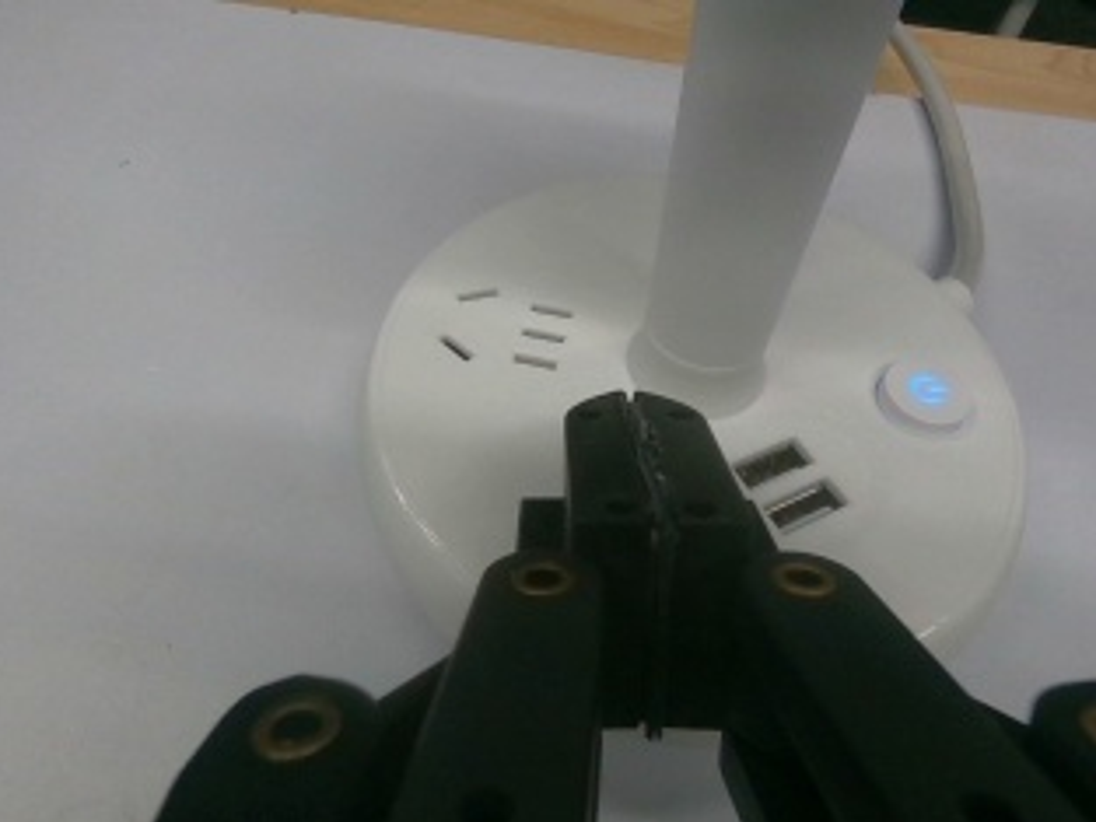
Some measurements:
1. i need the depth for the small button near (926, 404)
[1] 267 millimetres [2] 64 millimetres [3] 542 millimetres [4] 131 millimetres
4
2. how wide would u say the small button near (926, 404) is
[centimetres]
1.7 centimetres
